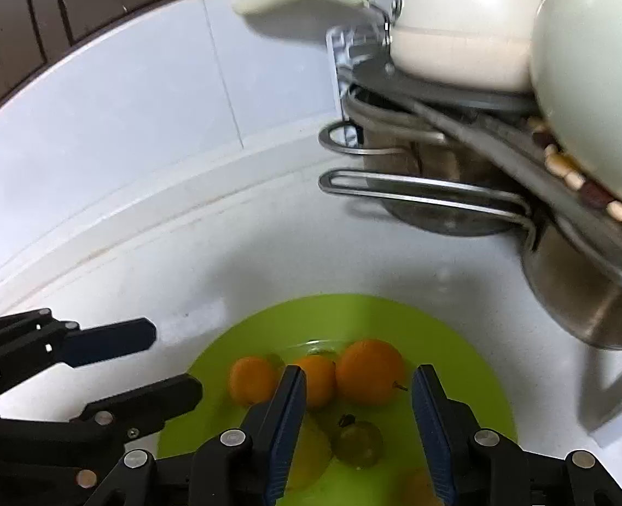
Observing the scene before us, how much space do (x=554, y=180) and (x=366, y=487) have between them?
0.191 meters

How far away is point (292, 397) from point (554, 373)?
191 millimetres

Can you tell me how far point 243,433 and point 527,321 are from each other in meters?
0.223

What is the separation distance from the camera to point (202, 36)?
29.5cm

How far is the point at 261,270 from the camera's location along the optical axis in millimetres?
305

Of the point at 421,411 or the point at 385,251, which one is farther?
the point at 385,251

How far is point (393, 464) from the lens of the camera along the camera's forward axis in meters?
0.161

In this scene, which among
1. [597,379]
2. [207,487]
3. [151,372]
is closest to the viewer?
[207,487]

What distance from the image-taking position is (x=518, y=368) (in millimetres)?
187

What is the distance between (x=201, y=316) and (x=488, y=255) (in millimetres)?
255

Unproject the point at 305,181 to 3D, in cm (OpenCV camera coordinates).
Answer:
(-0.8, -8.6, 40.0)

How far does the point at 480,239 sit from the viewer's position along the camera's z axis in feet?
0.915

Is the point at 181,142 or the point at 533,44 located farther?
the point at 181,142

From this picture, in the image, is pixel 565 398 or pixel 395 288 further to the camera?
pixel 395 288

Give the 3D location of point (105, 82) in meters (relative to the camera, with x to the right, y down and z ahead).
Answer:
(-0.233, -0.190, 0.288)

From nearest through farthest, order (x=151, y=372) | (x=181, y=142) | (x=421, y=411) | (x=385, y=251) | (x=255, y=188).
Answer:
(x=421, y=411) < (x=151, y=372) < (x=385, y=251) < (x=181, y=142) < (x=255, y=188)

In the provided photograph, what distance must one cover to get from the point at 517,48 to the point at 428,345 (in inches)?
8.23

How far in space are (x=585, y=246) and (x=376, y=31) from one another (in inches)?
11.76

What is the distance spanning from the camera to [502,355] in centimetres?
19.8

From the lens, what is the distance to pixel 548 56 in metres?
0.102

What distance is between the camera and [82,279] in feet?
1.196

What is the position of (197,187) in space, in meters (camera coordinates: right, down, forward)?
(-0.140, -0.081, 0.392)

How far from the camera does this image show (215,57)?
1.033 ft
